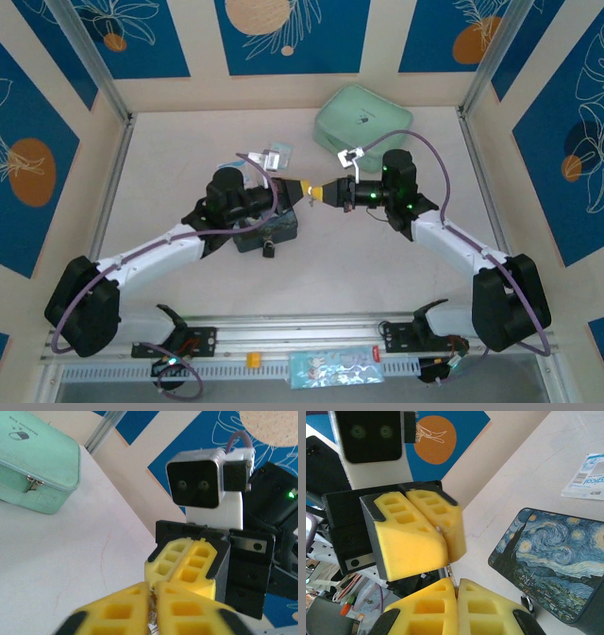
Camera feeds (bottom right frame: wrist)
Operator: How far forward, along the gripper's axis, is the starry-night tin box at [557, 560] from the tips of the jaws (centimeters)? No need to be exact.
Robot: 12 cm.
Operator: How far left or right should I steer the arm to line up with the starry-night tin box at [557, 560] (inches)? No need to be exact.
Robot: Right 5 in.
